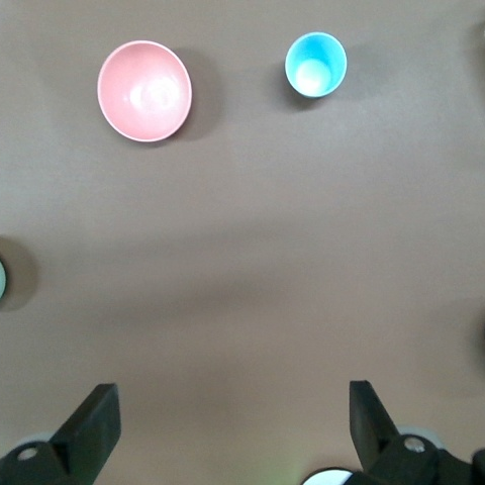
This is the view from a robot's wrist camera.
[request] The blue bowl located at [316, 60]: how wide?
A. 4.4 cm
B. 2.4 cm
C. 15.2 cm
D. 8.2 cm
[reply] D
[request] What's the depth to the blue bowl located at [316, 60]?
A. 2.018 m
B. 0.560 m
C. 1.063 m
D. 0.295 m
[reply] B
